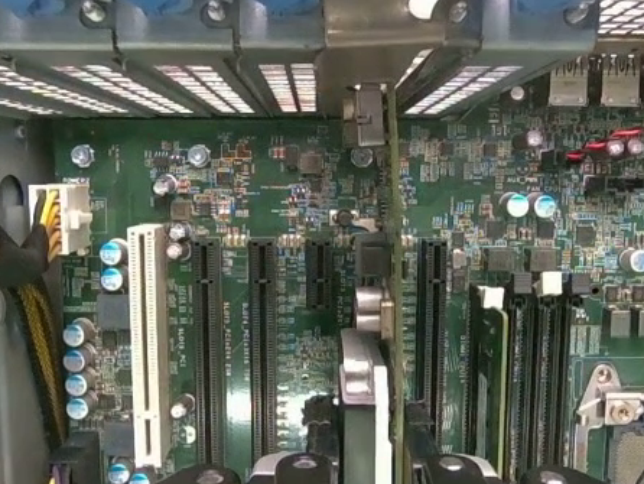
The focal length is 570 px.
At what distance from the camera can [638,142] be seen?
0.635 ft

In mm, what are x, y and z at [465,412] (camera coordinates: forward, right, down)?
(215, 54, 65)

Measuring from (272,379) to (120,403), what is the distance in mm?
57

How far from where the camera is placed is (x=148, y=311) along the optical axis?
19.9cm

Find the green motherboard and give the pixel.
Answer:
[259,181]

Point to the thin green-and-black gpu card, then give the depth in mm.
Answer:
[364,435], 132 mm

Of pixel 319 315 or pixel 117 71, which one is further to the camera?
pixel 319 315

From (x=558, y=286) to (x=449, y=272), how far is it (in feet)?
0.124

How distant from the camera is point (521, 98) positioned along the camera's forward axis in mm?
193

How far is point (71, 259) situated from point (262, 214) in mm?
72

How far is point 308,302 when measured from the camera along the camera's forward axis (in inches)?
8.12

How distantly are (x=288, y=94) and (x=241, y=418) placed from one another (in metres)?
0.126

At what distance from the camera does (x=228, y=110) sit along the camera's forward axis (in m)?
0.185

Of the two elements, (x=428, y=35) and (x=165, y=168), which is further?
(x=165, y=168)

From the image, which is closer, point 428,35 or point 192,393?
point 428,35

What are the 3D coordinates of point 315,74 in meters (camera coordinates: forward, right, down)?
(0.119, -0.001, -0.035)

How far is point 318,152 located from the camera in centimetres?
20.5

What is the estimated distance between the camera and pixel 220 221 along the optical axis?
0.682 feet

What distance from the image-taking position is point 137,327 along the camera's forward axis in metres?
0.199
